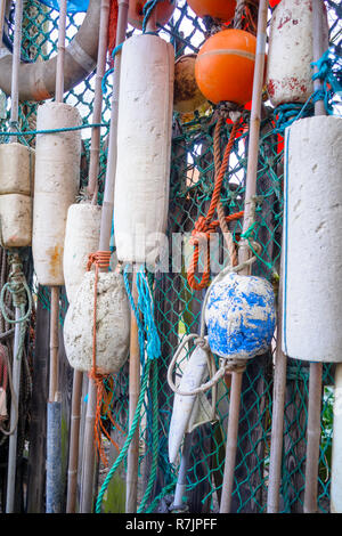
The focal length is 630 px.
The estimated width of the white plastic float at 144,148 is 0.3 ft.
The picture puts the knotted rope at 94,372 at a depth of 4.1 ft.
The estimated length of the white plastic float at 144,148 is 1.5 ft.
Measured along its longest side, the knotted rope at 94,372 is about 1.4 ft.
